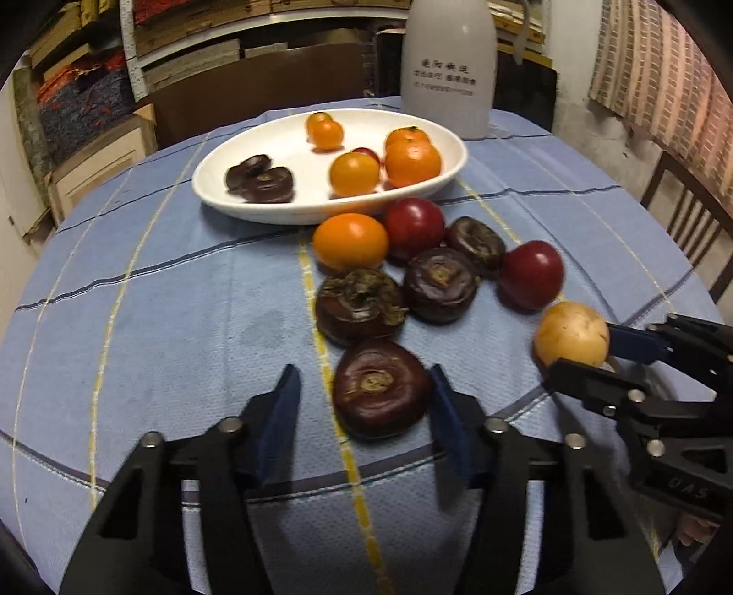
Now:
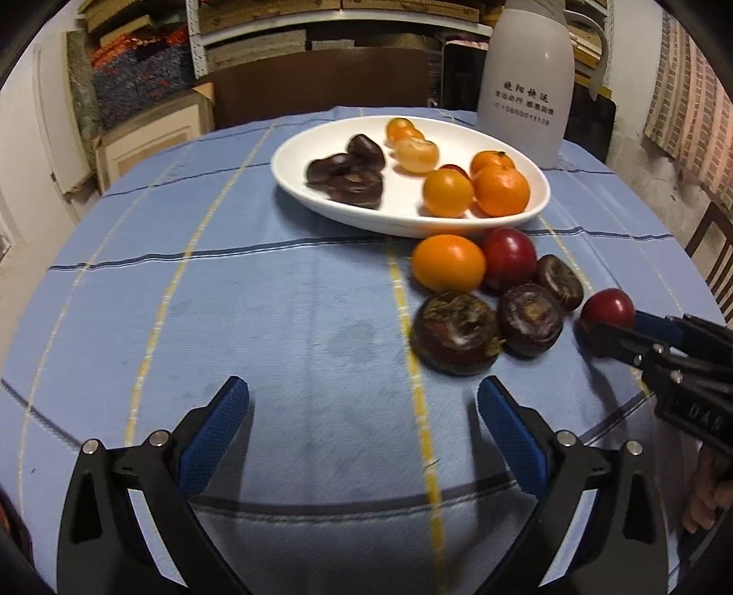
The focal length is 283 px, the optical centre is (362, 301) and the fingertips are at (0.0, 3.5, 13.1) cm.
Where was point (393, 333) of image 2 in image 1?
[301, 317]
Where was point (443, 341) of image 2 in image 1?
[339, 317]
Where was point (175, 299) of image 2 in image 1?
[118, 317]
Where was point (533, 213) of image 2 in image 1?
[443, 178]
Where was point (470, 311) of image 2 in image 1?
[360, 283]
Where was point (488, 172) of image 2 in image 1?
[395, 148]
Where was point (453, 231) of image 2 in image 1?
[353, 210]
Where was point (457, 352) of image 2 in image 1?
[353, 325]
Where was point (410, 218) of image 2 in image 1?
[314, 205]
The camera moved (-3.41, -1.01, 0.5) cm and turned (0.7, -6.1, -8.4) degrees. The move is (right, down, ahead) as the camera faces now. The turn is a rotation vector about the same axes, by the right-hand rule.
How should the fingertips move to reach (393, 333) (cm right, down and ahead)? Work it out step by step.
Match in image 1: (301, 317)
Lens distortion: small
With the camera's turn undone = (301, 317) rotated by (-0.7, 6.1, 8.4) degrees = (330, 313)
Parallax in x = 330 − 393 = -63 px
Pixels from centre = 330 − 362 = -32 px
Depth = (focal length × move right − pixels from centre × move ahead) ÷ parallax = (283 × (-3.41) − (-32) × 0.5) ÷ (-63) = (-965.03 − (-16)) ÷ (-63) = -949.03 ÷ (-63) = 15.1 cm
Right of the camera = (x − centre x) × depth ÷ focal length = (393 − 362) × 15.1 ÷ 283 = 1.7 cm
Down from the camera = (y − centre y) × depth ÷ focal length = (333 − 301) × 15.1 ÷ 283 = 1.7 cm
Offset = (right, down, depth) − fingertips = (1.7, 1.7, 15.1) − (0.0, 3.5, 13.1) = (1.7, -1.8, 2.0) cm
Between the fingers? no
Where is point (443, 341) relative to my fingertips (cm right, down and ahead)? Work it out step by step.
Match in image 1: (339, 317)
Lens distortion: small
With the camera's turn undone = (339, 317) rotated by (-0.7, 6.1, 8.4) degrees = (367, 319)
Parallax in x = 367 − 443 = -76 px
Pixels from centre = 367 − 362 = 5 px
Depth = (focal length × move right − pixels from centre × move ahead) ÷ parallax = (283 × (-3.41) − 5 × 0.5) ÷ (-76) = (-965.03 − 2.5) ÷ (-76) = -967.53 ÷ (-76) = 12.7 cm
Right of the camera ≈ 3.8 cm
Down from the camera ≈ 1.8 cm
Offset = (right, down, depth) − fingertips = (3.8, 1.8, 12.7) − (0.0, 3.5, 13.1) = (3.8, -1.7, -0.4) cm
Between the fingers? maybe
